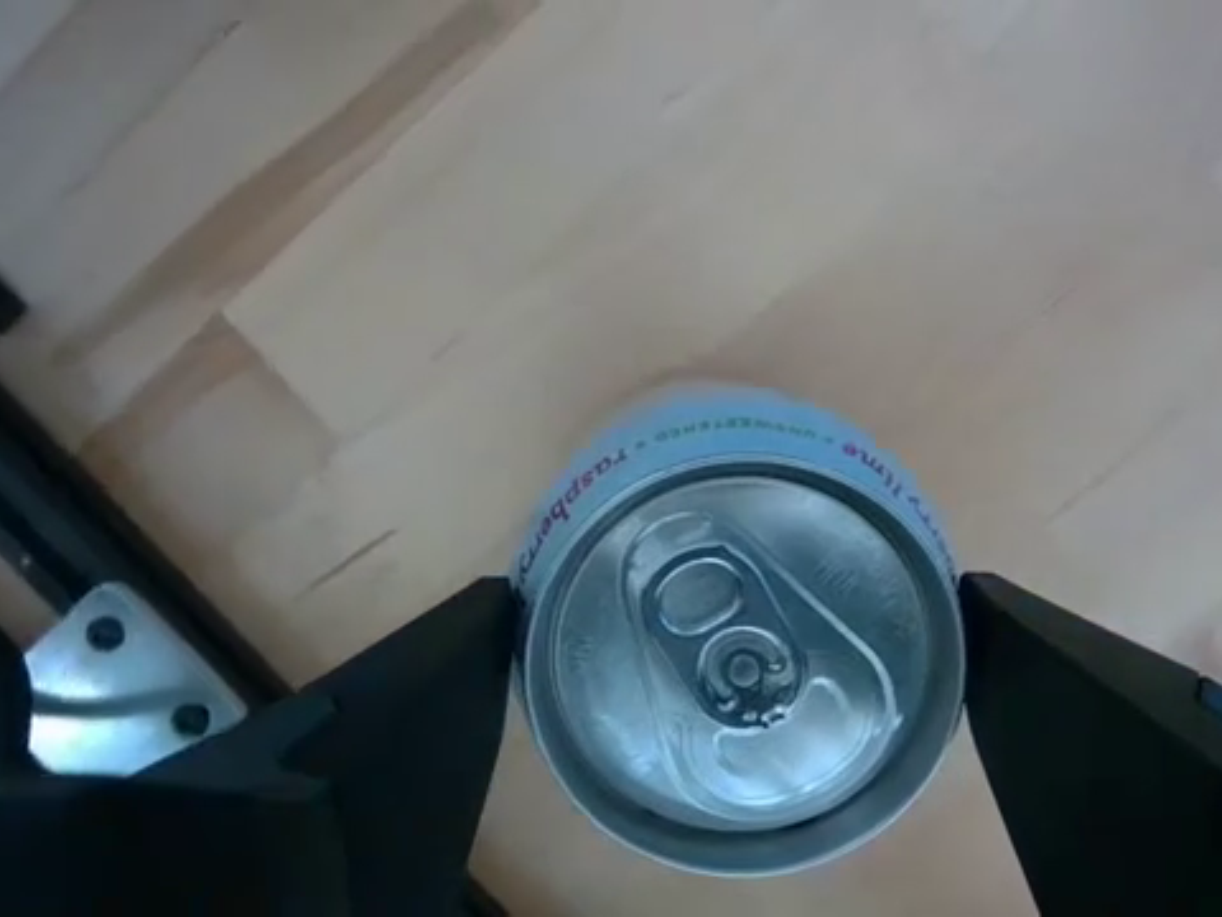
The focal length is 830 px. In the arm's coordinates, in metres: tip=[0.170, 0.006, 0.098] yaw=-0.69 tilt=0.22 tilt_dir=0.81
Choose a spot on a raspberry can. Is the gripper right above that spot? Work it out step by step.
Raspberry can: at (731, 648)
Where the gripper would land: (715, 611)
Error right in the image ~ 0.001 m
Error up in the image ~ -0.003 m
Image right, in the arm's axes = (cos(yaw), sin(yaw)) = (cos(-0.69), sin(-0.69)) = (0.771, -0.637)
Image up, in the arm's axes = (-sin(yaw), cos(yaw)) = (0.637, 0.771)
Move = error right * image right + error up * image up = 0.001 * (0.771, -0.637) + (-0.003) * (0.637, 0.771) = (-0.001, -0.003) m
Goal = tip + move = (0.170, 0.006) + (-0.001, -0.003) = (0.169, 0.003) m
Length of the move = sqrt((-0.001)**2 + (-0.003)**2) = 0.003 m
Lined up (within 0.02 m)? 0.003 < 0.02, so yes
